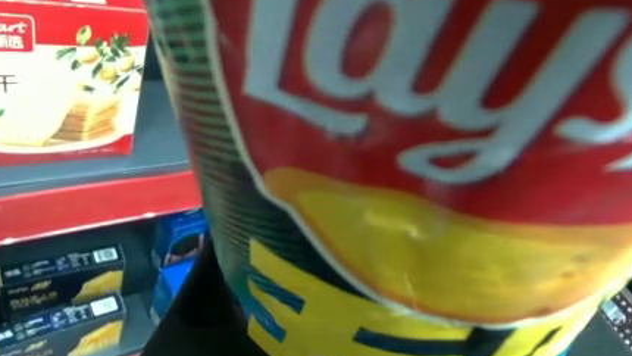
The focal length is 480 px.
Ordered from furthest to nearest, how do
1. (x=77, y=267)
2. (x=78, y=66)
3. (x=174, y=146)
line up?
(x=77, y=267) > (x=174, y=146) > (x=78, y=66)

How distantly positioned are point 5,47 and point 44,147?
93mm

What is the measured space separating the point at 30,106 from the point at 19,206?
0.080 m

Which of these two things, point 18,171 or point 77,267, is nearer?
point 18,171

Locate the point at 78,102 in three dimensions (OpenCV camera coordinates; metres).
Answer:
(-0.179, -0.057, 0.377)

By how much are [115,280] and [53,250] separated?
0.305ft

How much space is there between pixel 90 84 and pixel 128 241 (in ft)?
1.458

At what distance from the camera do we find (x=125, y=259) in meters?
0.751

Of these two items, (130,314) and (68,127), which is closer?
(68,127)

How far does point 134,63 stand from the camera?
0.378 metres

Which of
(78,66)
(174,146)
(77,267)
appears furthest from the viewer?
(77,267)

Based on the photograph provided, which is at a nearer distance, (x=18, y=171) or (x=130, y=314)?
(x=18, y=171)

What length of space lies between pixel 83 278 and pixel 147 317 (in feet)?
0.378

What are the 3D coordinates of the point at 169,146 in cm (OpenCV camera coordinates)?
(-13.8, -3.0, 46.8)

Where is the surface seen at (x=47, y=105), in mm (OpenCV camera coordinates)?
(-196, -53, 365)

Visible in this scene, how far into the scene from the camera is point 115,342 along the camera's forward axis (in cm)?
69.8

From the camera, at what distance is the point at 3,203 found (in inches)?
14.80

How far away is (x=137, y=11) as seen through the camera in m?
0.349

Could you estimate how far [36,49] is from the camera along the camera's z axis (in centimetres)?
33.2

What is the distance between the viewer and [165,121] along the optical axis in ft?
1.588

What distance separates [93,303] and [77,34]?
42.0 centimetres

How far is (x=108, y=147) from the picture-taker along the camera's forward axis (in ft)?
1.390

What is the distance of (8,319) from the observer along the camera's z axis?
0.657m
